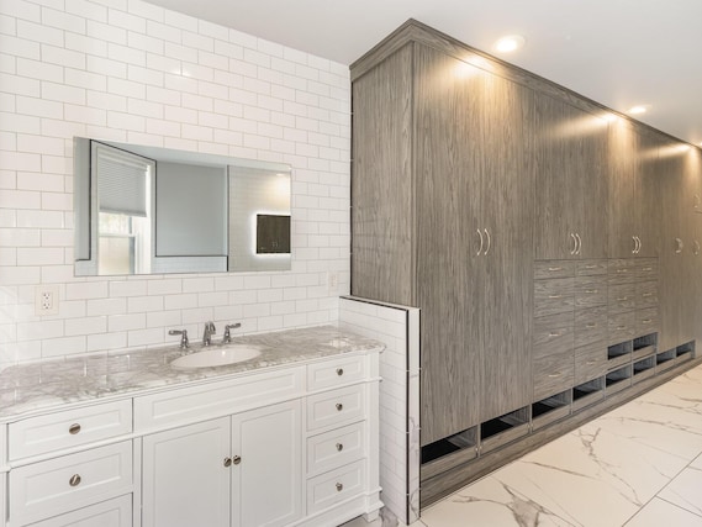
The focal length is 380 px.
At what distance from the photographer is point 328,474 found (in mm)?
1881

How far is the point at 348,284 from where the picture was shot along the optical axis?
2.60m

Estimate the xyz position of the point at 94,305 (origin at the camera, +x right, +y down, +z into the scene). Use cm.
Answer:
(-121, 20, 180)

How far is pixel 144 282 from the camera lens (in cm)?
193

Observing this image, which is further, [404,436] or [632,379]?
[632,379]

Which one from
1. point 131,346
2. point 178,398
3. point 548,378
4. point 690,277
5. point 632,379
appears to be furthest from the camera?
point 690,277

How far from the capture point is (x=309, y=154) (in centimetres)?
242

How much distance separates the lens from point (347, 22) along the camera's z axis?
2076 millimetres

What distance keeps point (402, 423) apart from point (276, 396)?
2.37ft

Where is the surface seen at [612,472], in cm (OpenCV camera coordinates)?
(165, 131, 245)

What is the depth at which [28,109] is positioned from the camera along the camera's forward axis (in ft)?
5.41

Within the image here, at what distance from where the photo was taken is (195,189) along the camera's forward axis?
204 cm

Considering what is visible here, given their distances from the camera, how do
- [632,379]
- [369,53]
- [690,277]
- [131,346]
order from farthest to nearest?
1. [690,277]
2. [632,379]
3. [369,53]
4. [131,346]

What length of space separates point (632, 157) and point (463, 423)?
118 inches

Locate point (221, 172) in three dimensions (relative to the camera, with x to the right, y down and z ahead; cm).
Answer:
(-72, -50, 211)

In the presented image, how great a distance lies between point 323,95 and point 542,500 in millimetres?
2728

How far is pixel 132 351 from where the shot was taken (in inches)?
73.6

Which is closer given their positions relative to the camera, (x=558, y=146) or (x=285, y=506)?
(x=285, y=506)

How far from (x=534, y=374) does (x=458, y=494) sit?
3.19 ft

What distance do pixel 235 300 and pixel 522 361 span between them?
192 centimetres

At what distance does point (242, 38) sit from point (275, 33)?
19 cm

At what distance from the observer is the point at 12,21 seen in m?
1.62

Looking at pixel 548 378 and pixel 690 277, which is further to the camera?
pixel 690 277
